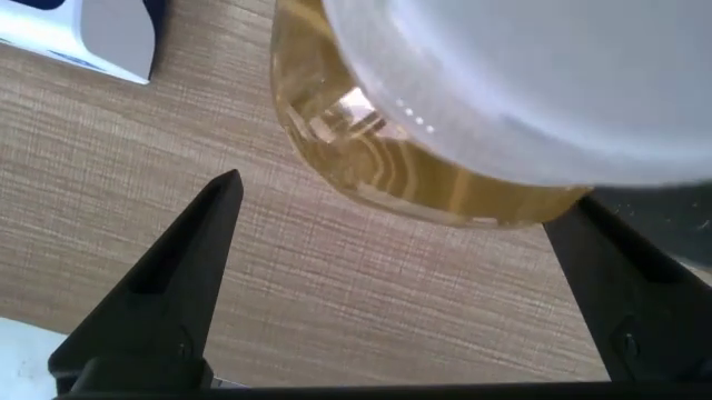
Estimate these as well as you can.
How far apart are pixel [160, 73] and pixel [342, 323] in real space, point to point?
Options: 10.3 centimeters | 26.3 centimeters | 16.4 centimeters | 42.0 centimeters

16.4 centimeters

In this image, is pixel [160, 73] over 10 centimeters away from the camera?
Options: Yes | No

Yes

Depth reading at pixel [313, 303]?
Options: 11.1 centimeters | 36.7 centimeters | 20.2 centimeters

20.2 centimeters

